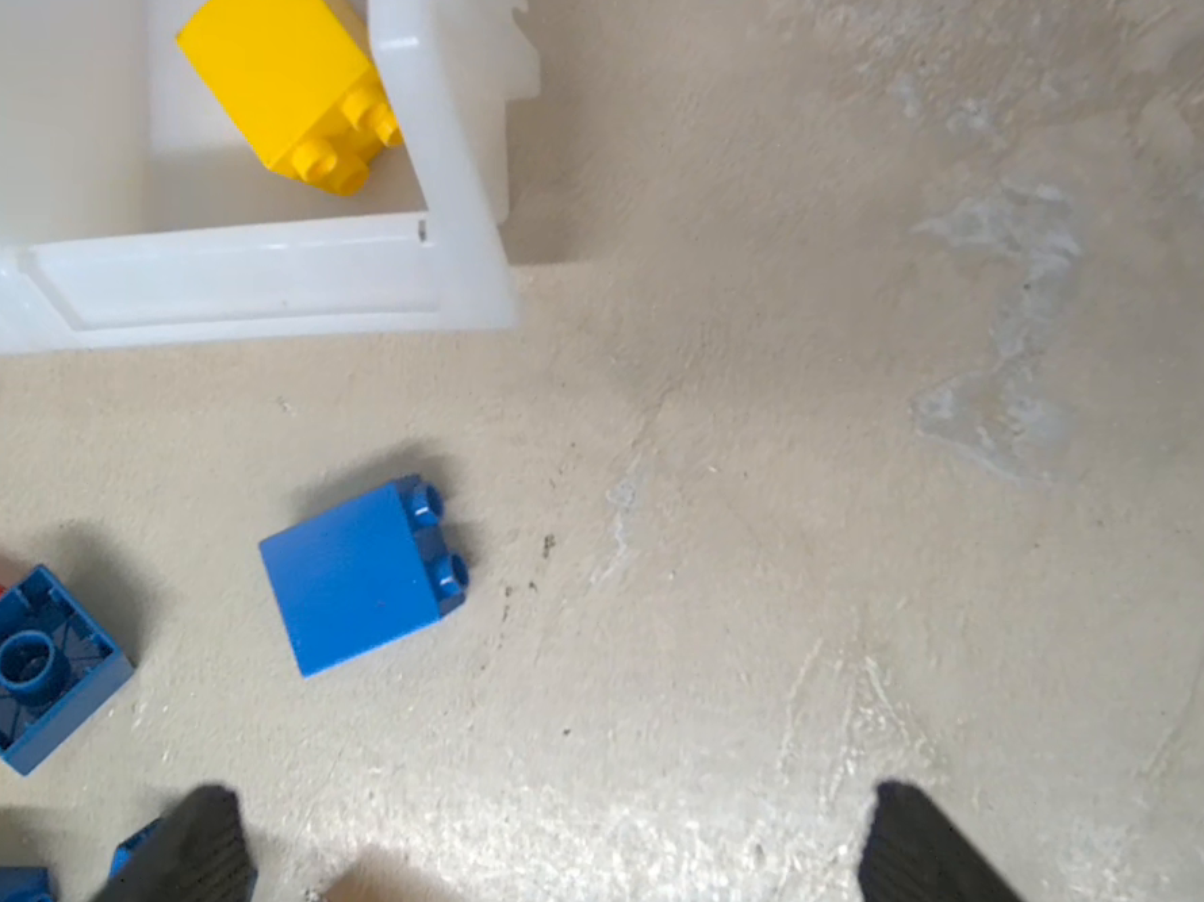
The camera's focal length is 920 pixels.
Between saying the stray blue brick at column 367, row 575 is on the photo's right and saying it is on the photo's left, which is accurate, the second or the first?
the second
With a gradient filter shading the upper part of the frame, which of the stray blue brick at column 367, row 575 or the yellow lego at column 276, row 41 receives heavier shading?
the yellow lego
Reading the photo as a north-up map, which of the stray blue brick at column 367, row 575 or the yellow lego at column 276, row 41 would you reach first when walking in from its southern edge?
the stray blue brick
